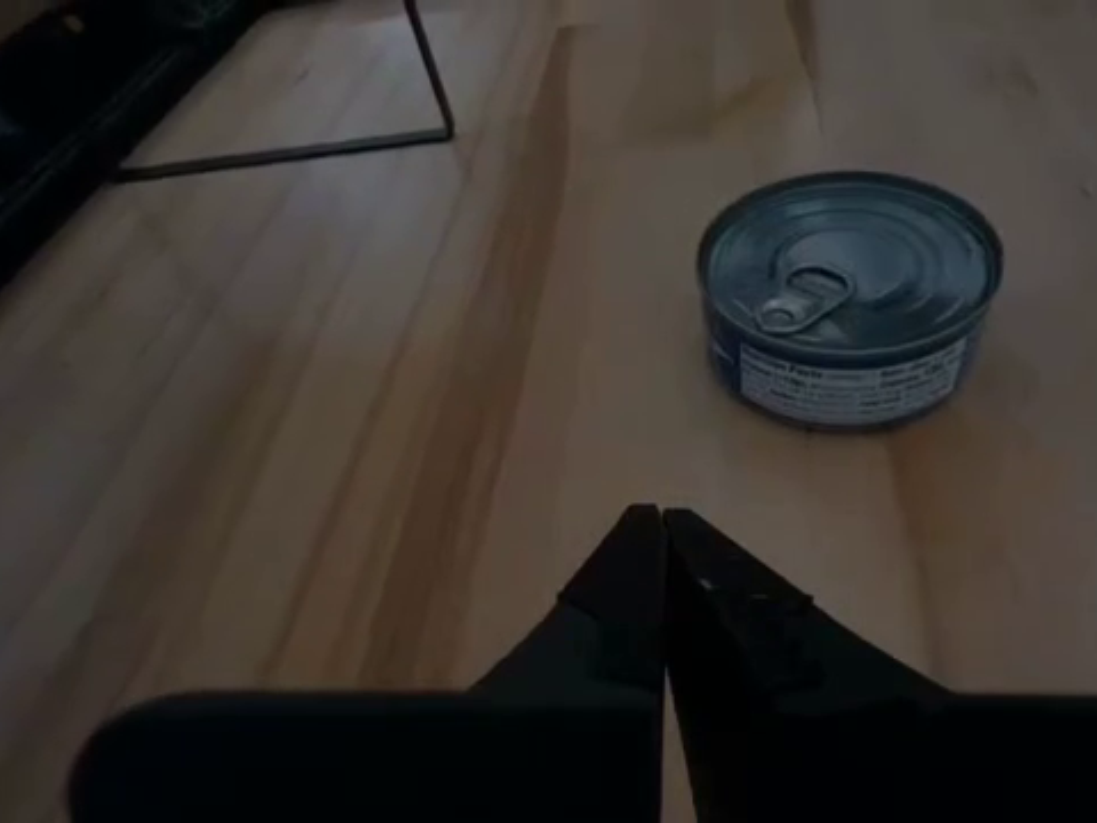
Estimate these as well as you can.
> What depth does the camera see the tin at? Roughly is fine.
Roughly 214 millimeters.
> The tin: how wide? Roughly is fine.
Roughly 75 millimeters.
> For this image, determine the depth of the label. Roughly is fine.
Roughly 204 millimeters.
